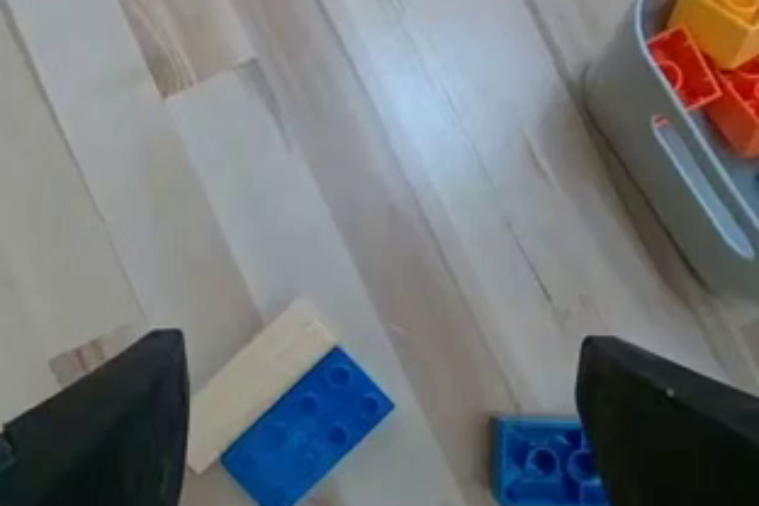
Which way do you tap the small blue block seen at (312, 429), right or left in this view, to open the gap between it and the yellow block seen at (733, 10)?
left
If the arms must not cross, with one working from the image's left and the other from its right, which object goes to the left arm, the small blue block seen at (312, 429) or the yellow block seen at (733, 10)?
the small blue block
